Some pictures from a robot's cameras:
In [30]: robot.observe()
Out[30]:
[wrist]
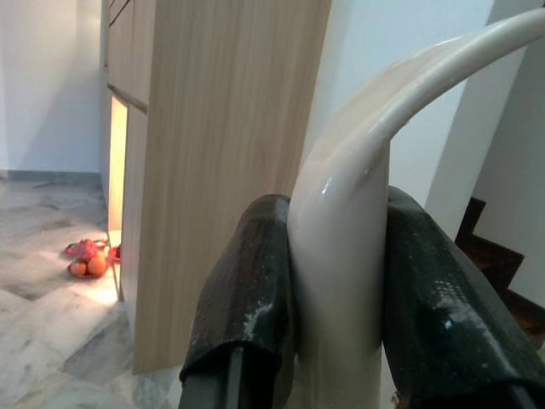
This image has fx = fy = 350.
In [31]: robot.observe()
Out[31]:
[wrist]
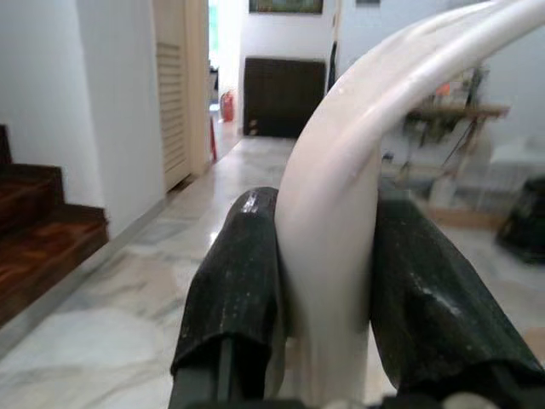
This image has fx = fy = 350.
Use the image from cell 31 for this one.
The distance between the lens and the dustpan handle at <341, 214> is 61 millimeters.
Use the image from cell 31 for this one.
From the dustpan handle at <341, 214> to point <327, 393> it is 46 millimeters.
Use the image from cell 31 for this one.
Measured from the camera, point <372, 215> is 66 millimeters away.
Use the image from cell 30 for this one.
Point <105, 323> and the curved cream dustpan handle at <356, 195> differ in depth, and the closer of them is the curved cream dustpan handle at <356, 195>.
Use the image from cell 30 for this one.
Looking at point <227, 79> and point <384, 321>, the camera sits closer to point <384, 321>.
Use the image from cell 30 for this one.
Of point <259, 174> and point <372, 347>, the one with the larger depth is point <259, 174>.
